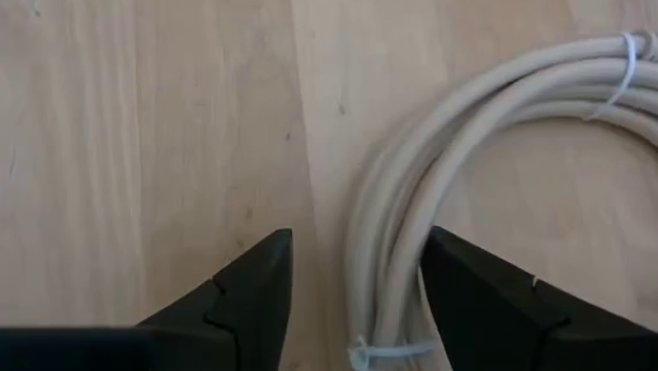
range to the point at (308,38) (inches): 5
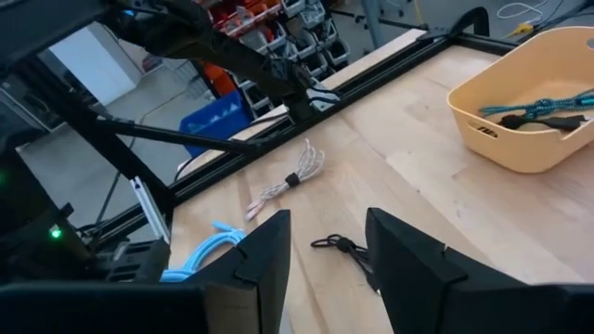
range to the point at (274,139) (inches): 26
